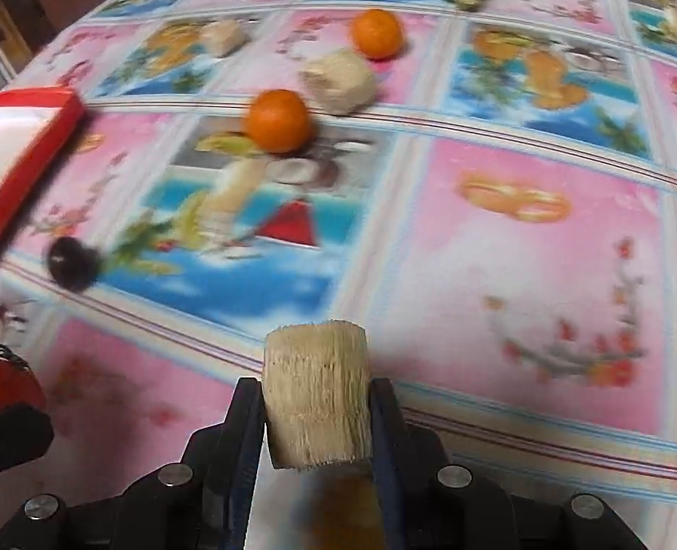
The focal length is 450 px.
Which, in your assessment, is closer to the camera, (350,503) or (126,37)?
(350,503)

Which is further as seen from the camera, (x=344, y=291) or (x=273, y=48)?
(x=273, y=48)

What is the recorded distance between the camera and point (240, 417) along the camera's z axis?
97 millimetres

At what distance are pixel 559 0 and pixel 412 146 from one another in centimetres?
24.1

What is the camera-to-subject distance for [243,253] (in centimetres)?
19.6

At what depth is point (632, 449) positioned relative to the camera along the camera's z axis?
12.7cm

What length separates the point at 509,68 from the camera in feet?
0.805

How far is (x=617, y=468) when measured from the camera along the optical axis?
0.125 metres

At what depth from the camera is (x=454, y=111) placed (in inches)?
8.96

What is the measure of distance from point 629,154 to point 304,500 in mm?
226

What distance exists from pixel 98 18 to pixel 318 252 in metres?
0.447

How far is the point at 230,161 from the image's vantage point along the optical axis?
0.231 metres

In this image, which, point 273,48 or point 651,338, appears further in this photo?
point 273,48

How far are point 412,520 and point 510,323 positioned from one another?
0.107m

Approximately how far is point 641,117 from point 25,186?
1.270 feet

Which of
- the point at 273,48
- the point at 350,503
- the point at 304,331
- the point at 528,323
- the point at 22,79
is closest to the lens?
the point at 304,331

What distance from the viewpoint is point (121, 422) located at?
0.159m

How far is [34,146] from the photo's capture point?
0.767 ft

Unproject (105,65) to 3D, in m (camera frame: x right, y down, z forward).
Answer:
(-0.209, -0.192, 0.337)

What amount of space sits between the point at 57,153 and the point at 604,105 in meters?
0.368

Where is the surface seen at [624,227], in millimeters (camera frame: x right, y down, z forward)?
(132, -21, 175)

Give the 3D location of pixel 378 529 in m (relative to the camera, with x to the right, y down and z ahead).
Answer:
(0.014, 0.083, 0.129)

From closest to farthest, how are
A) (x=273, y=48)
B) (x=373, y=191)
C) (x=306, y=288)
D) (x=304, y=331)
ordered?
(x=304, y=331) < (x=306, y=288) < (x=373, y=191) < (x=273, y=48)
